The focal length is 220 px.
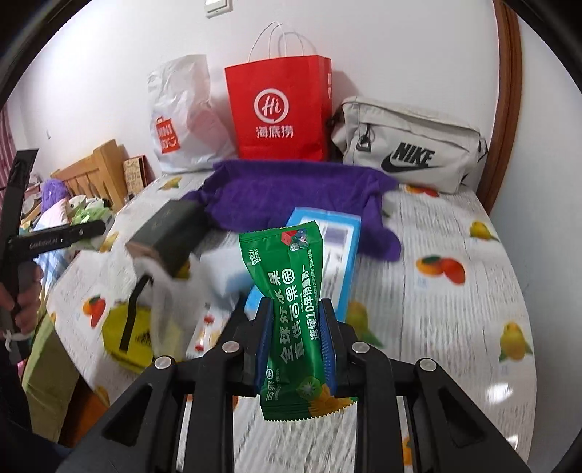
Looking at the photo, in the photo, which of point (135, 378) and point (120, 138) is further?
point (120, 138)

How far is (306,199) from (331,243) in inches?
7.24

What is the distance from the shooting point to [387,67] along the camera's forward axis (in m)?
0.391

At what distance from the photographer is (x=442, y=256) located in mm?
291

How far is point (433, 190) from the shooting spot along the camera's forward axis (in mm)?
435

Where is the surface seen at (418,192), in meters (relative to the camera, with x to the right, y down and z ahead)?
(0.270, -0.121, 0.429)

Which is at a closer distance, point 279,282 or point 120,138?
point 279,282

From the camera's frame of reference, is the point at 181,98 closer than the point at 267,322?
No

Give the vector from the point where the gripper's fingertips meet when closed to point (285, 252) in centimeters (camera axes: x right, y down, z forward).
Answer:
(-0.7, -3.3, 0.1)

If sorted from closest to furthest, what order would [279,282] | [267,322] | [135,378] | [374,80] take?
[267,322]
[279,282]
[135,378]
[374,80]

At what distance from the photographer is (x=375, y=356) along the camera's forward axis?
70 mm

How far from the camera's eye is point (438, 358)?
187mm

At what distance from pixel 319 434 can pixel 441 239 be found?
0.336 m

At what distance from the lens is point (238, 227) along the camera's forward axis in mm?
334

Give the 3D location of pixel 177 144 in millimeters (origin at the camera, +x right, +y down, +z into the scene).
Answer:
(-302, -262, 471)

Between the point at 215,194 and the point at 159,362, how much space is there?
41.8 cm

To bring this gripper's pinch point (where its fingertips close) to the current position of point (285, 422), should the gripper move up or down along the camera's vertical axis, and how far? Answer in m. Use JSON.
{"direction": "down", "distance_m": 0.126}

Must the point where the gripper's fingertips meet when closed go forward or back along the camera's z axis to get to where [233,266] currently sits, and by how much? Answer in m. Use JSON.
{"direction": "forward", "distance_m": 0.108}

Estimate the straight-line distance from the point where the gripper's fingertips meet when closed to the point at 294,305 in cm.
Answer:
1.4

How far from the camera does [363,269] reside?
28.7cm

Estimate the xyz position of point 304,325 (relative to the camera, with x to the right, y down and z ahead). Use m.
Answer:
(0.005, 0.041, 0.112)

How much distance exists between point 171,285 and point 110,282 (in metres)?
0.187

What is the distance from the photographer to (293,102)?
416 millimetres

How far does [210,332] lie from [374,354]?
0.622ft

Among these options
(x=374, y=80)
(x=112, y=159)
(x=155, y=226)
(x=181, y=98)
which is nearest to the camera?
(x=155, y=226)

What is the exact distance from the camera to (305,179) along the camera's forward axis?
46.2cm

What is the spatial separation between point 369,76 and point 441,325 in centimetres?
56.6
